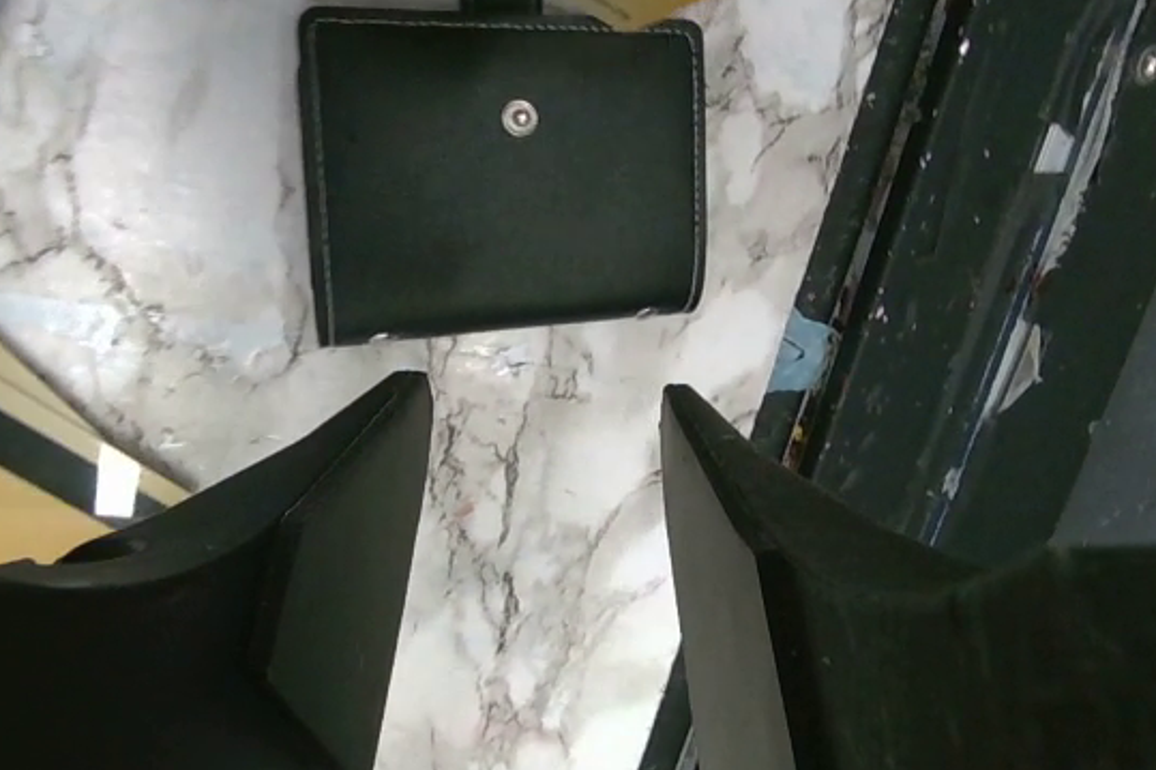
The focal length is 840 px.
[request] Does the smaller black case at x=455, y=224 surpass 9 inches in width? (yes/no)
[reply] no
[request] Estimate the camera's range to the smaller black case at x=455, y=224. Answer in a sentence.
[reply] It's about 8.3 inches away.
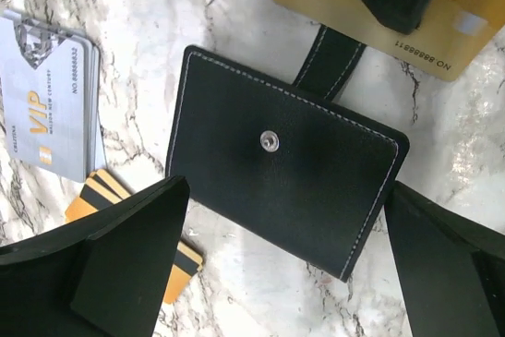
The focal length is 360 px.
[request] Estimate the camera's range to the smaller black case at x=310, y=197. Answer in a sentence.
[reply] It's about 6.2 inches away.
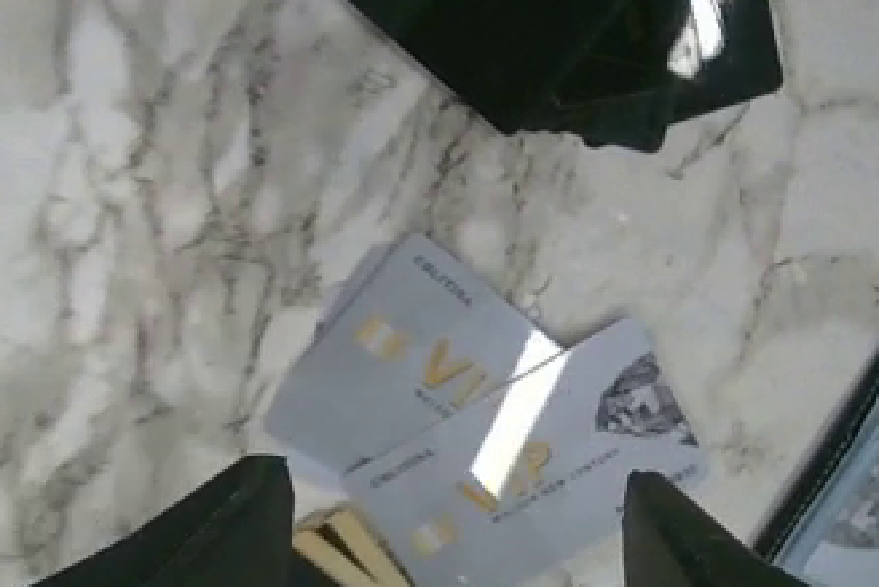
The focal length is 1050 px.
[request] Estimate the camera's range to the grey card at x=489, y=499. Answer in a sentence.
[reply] It's about 11.1 inches away.
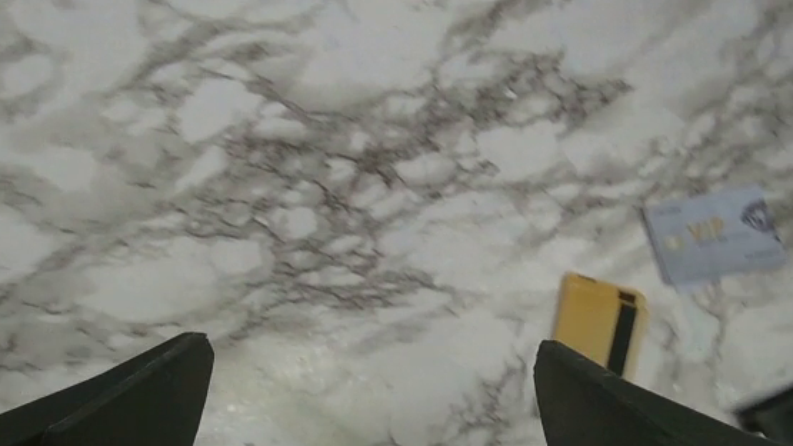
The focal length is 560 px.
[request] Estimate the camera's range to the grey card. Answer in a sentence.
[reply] It's about 14.7 inches away.
